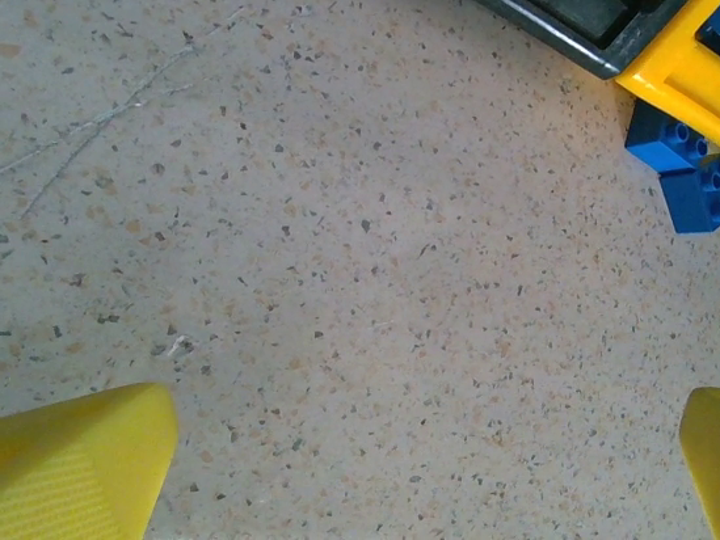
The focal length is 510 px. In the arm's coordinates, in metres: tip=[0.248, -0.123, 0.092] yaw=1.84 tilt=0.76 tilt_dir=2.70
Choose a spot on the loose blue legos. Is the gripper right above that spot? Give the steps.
Loose blue legos: pixel (689, 167)
Spot straight below the gripper: (292, 349)
Error right in the picture: about 0.184 m
Error up in the picture: about 0.074 m
Picture right, in the arm's axes = (cos(yaw), sin(yaw)) = (cos(1.84), sin(1.84)) = (-0.266, 0.964)
Picture up, in the arm's axes = (-sin(yaw), cos(yaw)) = (-0.964, -0.266)
Move = error right * picture right + error up * picture up = 0.184 * (-0.266, 0.964) + 0.074 * (-0.964, -0.266) = (-0.120, 0.158) m
Goal = tip + move = (0.248, -0.123) + (-0.120, 0.158) = (0.128, 0.035) m
Length of the move = sqrt((-0.120)^2 + 0.158^2) = 0.198 m
Lined up (within 0.02 m)? 0.198 >= 0.02, so no
